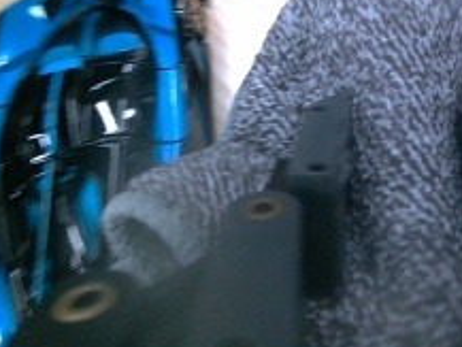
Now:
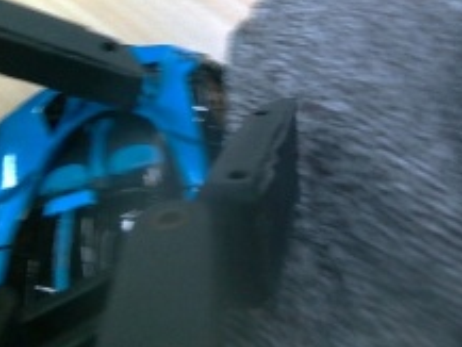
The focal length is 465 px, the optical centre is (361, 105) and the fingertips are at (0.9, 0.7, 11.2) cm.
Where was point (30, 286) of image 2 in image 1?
[23, 135]
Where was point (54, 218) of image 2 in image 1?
[46, 85]
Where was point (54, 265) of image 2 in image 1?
[43, 121]
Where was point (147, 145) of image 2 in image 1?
[130, 34]
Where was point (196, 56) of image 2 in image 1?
out of view
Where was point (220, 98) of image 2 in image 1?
[200, 9]
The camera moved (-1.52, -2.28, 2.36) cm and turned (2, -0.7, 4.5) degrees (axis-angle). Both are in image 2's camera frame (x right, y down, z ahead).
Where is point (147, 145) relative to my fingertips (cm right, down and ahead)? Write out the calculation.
Match in image 1: (130, 34)
Lens distortion: small
With the camera's turn undone = (130, 34) rotated by (-2, 0.7, -4.5) degrees = (134, 69)
Shift in y = 69 - 145 = -76 px
Pixels from centre = 69 - 105 = -36 px
Depth = (focal length * move down - pixels from centre * move ahead) / shift = (465 * (-2.28) - (-36) * 2.36) / (-76) = (-1060.2 - (-84.96)) / (-76) = -975.24 / (-76) = 12.8 cm
Right of the camera = (x - centre x) * depth / focal length = (147 - 361) * 12.8 / 465 = -5.9 cm
Down from the camera = (y - centre y) * depth / focal length = (145 - 105) * 12.8 / 465 = 1.1 cm
From the fingertips = (right, down, depth) - fingertips = (-5.9, 1.1, 12.8) - (0.9, 0.7, 11.2) = (-6.8, 0.4, 1.6) cm
Between the fingers? no
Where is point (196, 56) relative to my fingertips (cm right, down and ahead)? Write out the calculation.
Match in image 1: out of view, so can't triangulate
Depth by eye ≈ 13.8 cm
Right of the camera = (x - centre x) * depth / focal length = (196 - 361) * 13.8 / 465 = -4.9 cm
Down from the camera = (y - centre y) * depth / focal length = (56 - 105) * 13.8 / 465 = -1.5 cm
From the fingertips = (right, down, depth) - fingertips = (-4.9, -1.5, 13.8) - (0.9, 0.7, 11.2) = (-5.8, -2.2, 2.6) cm
Between the fingers? no
